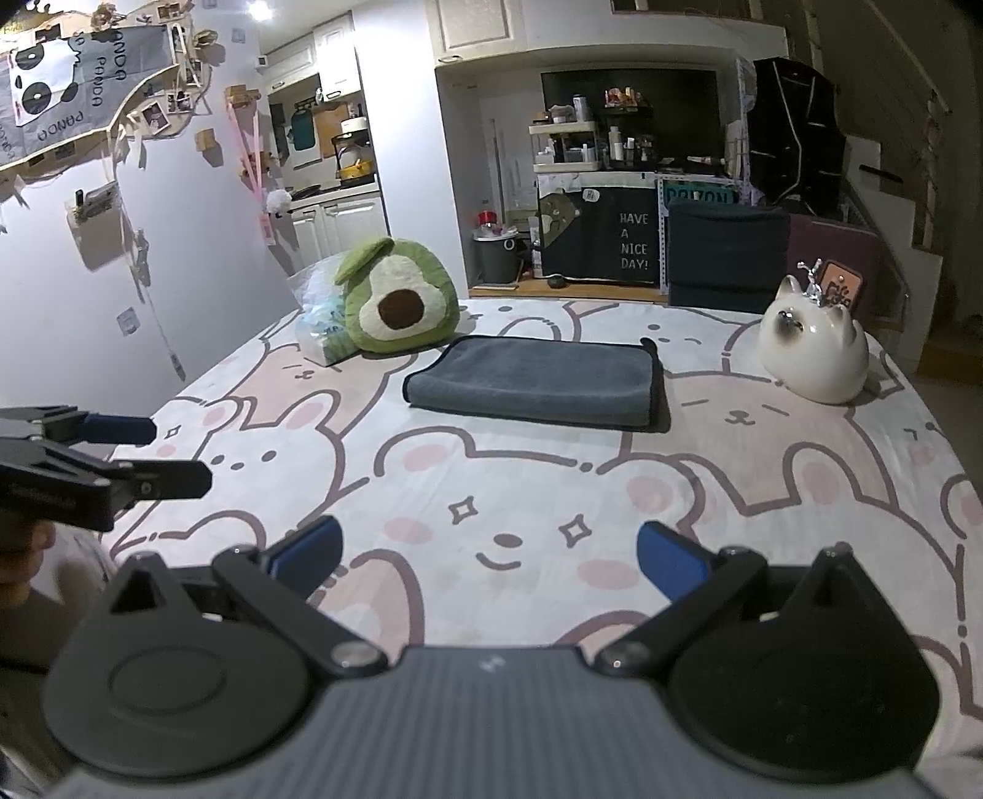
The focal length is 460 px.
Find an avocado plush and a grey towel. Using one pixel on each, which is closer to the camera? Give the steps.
Avocado plush: pixel (400, 298), depth ~ 67.2 cm
Grey towel: pixel (483, 375), depth ~ 58.8 cm
Compare the depths: 58.8 < 67.2
Answer: grey towel
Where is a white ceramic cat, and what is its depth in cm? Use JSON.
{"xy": [814, 348], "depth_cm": 44.0}
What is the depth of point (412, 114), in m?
1.971
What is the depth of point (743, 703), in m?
0.042
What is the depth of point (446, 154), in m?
2.060
